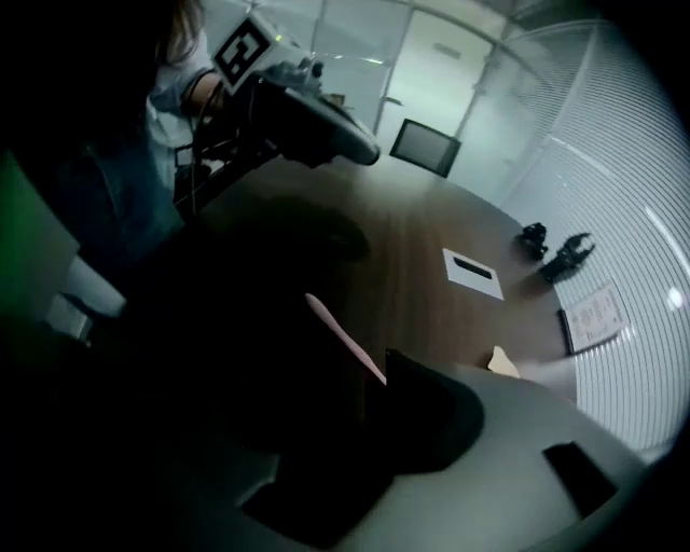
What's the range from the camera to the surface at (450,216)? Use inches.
16.3 inches
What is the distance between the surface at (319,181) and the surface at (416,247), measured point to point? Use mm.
289 millimetres
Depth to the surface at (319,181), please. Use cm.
38.4 centimetres
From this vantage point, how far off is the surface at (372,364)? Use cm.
17.9 centimetres
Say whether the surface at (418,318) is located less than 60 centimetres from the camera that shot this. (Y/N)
Y
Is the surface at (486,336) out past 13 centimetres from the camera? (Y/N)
Y
